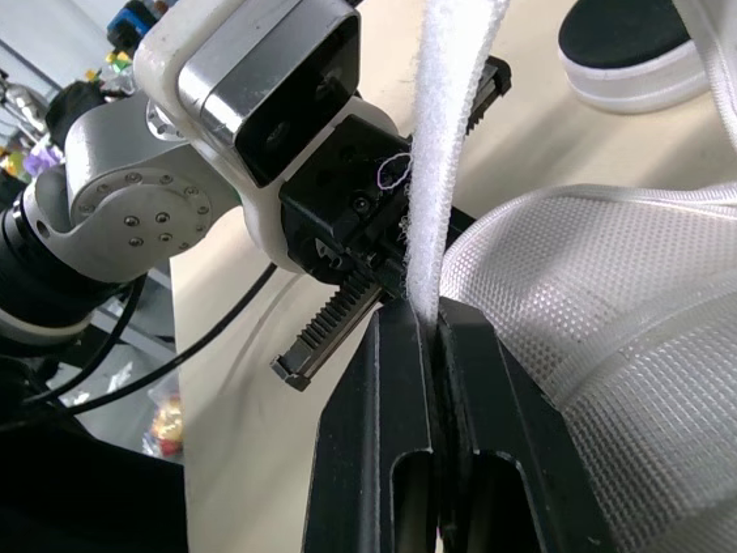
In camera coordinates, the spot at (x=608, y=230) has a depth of 11.2 cm.
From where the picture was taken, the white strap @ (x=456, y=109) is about 6.9 cm away.
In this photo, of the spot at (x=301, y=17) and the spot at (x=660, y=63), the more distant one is the spot at (x=660, y=63).
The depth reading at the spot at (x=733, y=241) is 10.0 cm.
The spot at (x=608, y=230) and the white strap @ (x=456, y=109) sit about 6.1 cm from each other.
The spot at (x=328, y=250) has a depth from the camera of 17.1 cm.
